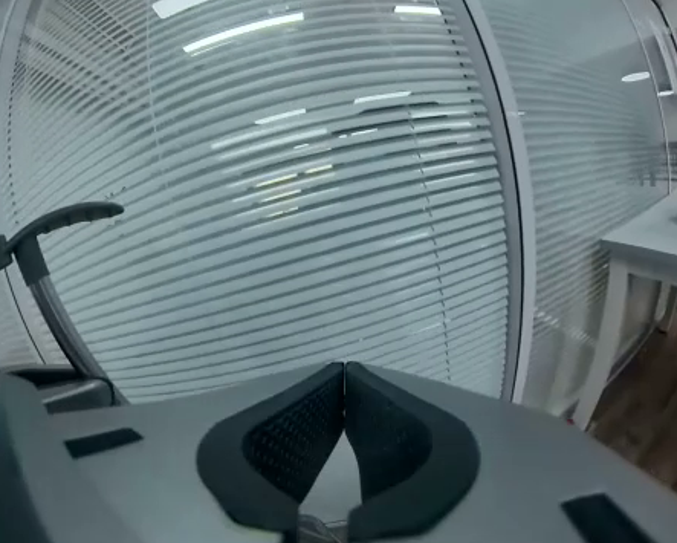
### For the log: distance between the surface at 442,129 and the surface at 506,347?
I get 0.452 metres.

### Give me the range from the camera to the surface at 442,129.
About 0.288 metres from the camera.

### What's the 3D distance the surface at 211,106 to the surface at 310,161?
approx 0.161 metres

